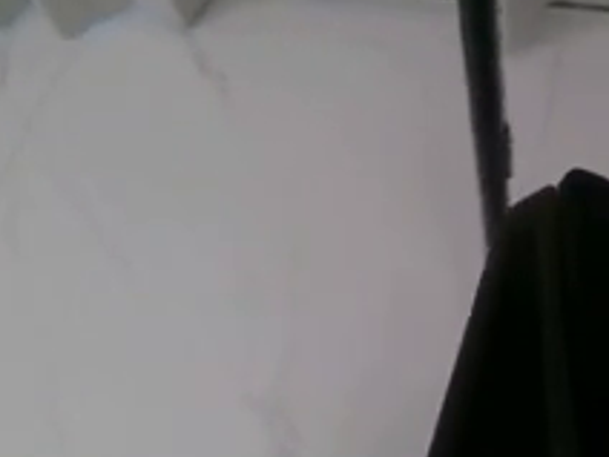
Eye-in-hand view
Which sits in front relative to the camera, pixel (182, 53) or pixel (259, 423)? Answer in a sentence.
Answer:
Pixel (259, 423) is nearer.
i need the depth for pixel (101, 329)
Tell me briefly.
Answer:
1.34 m, roughly.
How far from the camera would you say pixel (466, 245) is? Tell me briefly.
Answer:
About 1.27 m from the camera.
